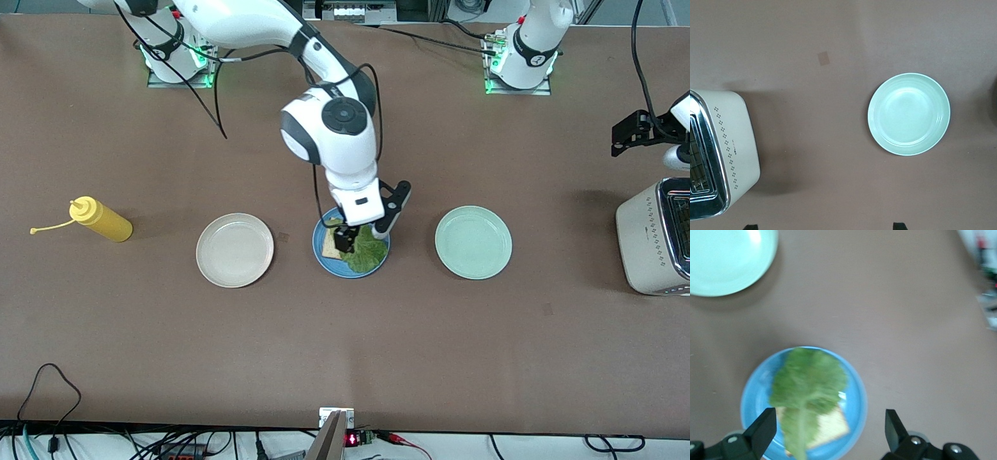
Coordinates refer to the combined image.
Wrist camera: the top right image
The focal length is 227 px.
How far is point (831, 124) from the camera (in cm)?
58.1
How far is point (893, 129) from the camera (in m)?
0.574
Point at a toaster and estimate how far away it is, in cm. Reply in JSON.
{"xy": [729, 147], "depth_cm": 45.1}
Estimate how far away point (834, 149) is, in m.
0.594
